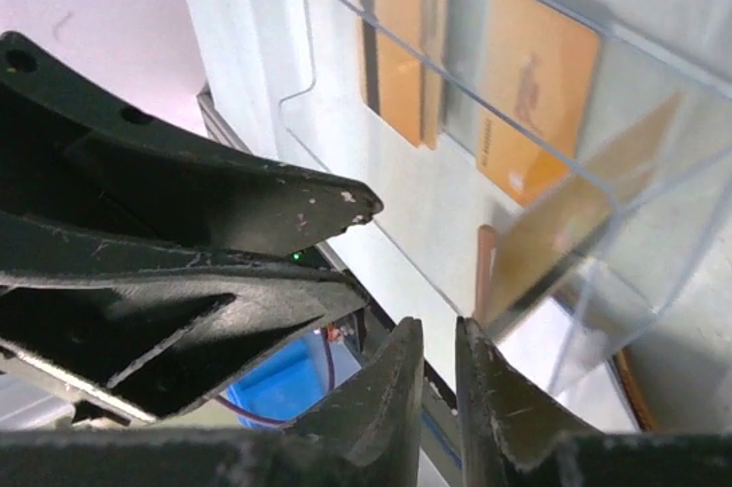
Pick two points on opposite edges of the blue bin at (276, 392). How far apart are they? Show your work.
Real span: about 10.3 cm
Opposite edges: (249, 409), (313, 366)
Span in the image = sqrt((313 - 249)^2 + (409 - 366)^2) = 77 px
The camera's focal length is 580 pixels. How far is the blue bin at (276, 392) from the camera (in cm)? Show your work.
Depth = focal length * real span / span in the image = 580 * 10.3 / 77 = 77.6 cm
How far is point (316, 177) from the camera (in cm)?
18.3
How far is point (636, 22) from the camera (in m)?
0.18
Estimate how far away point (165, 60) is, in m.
0.68
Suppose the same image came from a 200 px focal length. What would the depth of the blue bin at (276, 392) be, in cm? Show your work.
Depth = focal length * real span / span in the image = 200 * 10.3 / 77 = 26.8 cm
